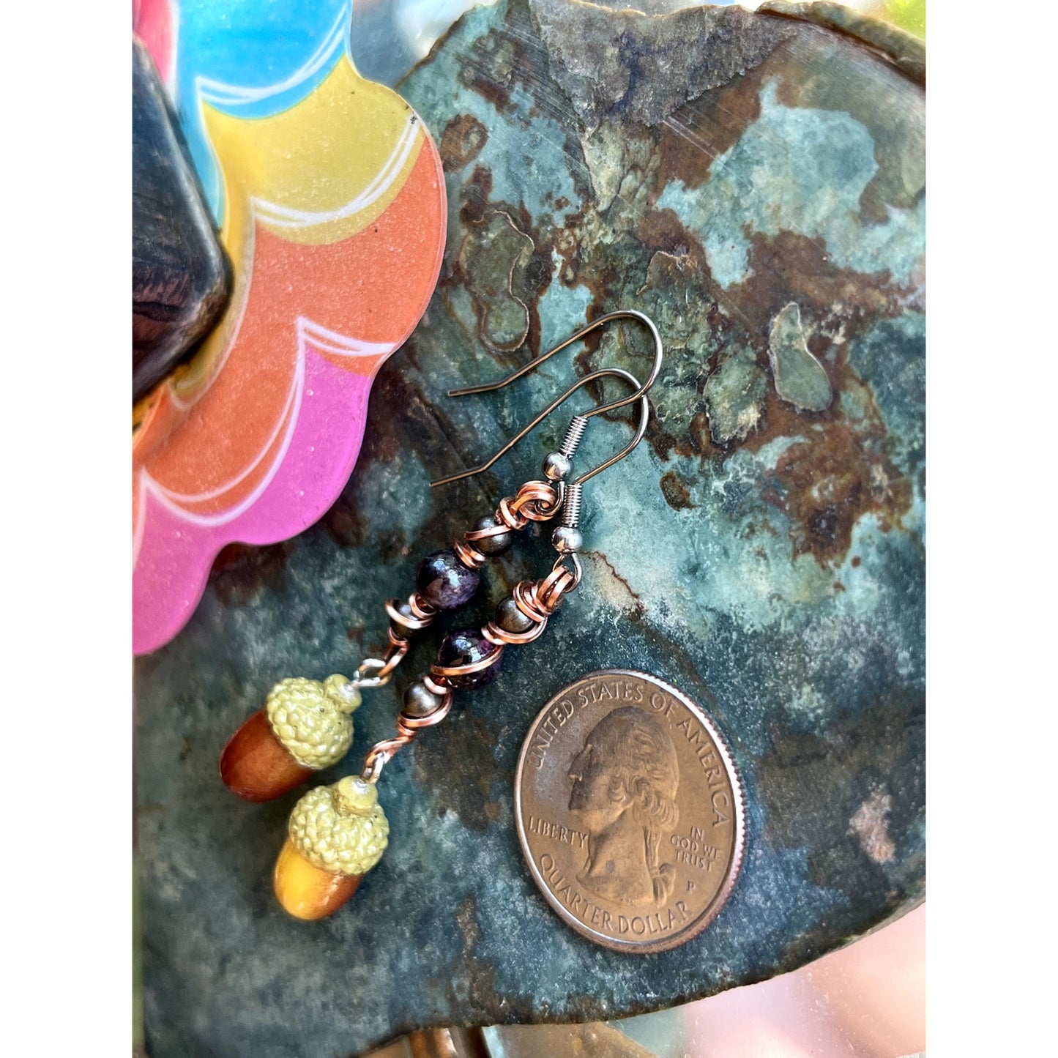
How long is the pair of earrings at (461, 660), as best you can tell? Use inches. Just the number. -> 2.3
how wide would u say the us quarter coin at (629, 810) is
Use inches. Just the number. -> 0.9
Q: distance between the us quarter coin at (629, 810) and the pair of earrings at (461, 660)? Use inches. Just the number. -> 0.7
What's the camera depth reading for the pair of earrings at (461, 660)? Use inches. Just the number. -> 4.9
